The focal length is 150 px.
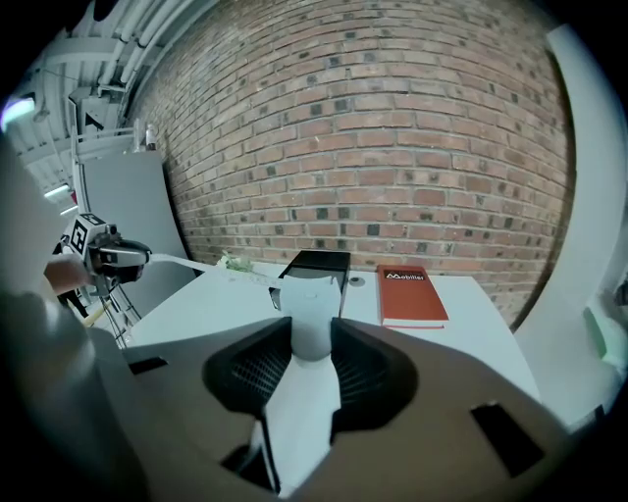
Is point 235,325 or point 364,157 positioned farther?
point 364,157

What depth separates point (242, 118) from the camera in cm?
44.5

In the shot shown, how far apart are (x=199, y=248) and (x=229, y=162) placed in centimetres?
66.2

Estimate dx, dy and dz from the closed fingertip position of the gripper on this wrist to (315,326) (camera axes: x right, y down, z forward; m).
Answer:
(0.007, 0.005, -0.006)

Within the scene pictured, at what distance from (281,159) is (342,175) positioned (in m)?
0.232

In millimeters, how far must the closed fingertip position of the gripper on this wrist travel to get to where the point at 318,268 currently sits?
388

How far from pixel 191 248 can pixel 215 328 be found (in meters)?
0.874

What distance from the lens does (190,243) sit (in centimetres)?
90.0

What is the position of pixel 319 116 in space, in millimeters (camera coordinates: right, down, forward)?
(12, -420, 384)

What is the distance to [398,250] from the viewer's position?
48.8 centimetres

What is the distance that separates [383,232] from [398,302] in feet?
0.775

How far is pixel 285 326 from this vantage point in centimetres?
9.3

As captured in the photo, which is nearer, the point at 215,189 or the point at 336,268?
the point at 336,268

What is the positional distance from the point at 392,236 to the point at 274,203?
0.460 m

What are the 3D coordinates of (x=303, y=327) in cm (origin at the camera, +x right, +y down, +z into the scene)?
(-0.9, 5.9, 10.0)

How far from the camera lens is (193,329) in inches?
13.59

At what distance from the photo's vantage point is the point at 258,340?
0.200 feet

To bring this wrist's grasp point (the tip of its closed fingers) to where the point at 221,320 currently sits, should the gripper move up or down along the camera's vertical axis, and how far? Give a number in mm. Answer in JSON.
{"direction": "down", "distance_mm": 173}

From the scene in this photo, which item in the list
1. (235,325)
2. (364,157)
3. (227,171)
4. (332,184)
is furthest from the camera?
(227,171)

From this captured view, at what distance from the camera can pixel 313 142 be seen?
42.7 cm

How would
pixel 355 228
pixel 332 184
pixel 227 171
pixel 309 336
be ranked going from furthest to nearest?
1. pixel 227 171
2. pixel 355 228
3. pixel 332 184
4. pixel 309 336

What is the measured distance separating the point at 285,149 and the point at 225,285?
0.579 metres

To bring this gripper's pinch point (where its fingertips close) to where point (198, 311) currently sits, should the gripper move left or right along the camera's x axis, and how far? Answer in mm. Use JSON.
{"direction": "left", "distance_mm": 404}

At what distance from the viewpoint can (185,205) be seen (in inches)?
29.75

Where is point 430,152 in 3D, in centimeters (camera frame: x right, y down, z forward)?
(34.1, -28.3, 33.2)

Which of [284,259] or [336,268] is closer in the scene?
[336,268]

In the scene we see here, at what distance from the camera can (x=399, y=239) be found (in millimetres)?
473
